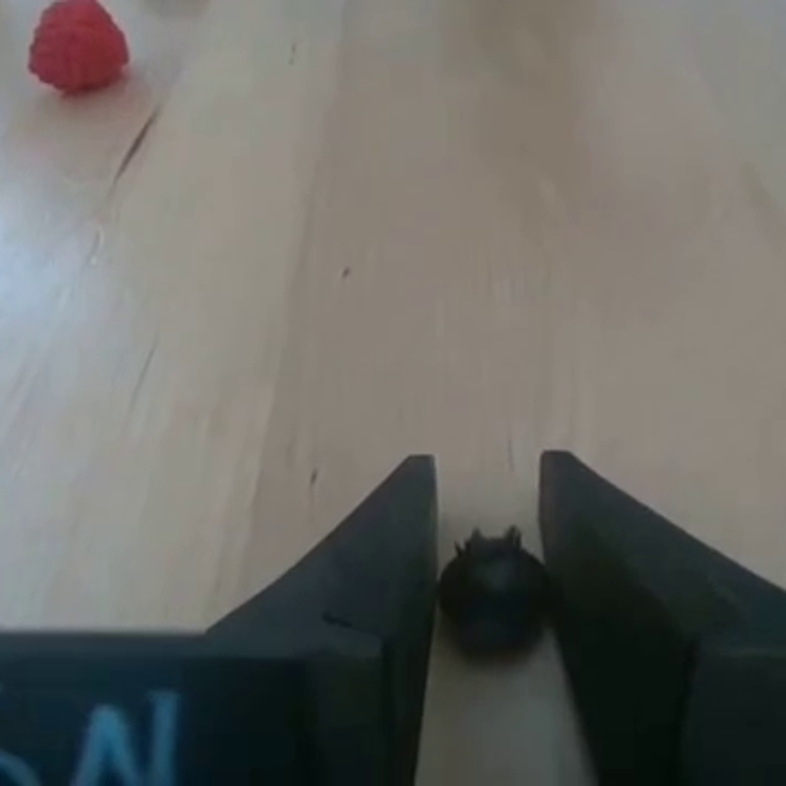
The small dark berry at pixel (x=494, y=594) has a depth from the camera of nine centimetres.
